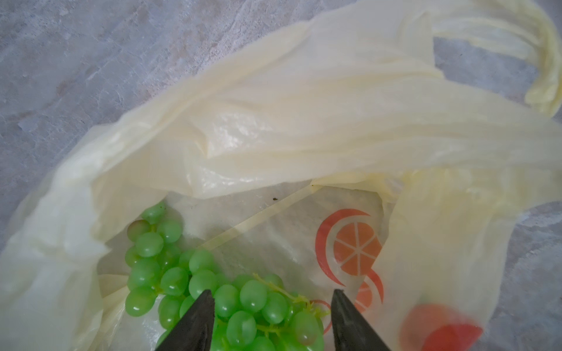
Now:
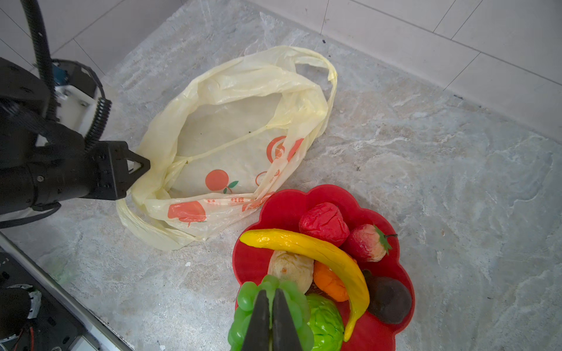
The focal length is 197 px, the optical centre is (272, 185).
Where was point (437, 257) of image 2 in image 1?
out of view
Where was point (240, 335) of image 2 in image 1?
moved
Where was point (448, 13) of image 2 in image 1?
out of view
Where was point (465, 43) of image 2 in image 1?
out of view
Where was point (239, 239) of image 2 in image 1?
out of view
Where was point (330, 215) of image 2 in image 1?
out of view
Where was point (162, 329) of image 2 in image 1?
out of view
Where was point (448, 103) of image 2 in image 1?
out of view
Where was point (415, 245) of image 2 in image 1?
out of view
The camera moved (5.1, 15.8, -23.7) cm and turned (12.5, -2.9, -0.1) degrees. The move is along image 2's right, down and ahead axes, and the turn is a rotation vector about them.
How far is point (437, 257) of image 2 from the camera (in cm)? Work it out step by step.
Same point in image 1: out of view, so can't triangulate
Estimated depth ≈ 33.7 cm
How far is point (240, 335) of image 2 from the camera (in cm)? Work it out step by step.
Same point in image 1: it moved, so can't triangulate
Estimated depth ≈ 9.4 cm
